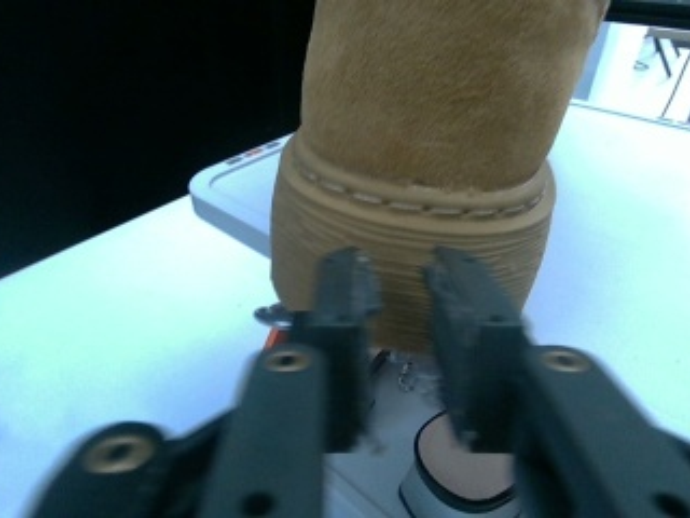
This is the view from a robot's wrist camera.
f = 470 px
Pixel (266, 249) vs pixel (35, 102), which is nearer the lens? pixel (266, 249)
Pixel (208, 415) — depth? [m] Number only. 0.321
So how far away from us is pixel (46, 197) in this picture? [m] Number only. 1.136
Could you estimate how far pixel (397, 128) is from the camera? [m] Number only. 0.097
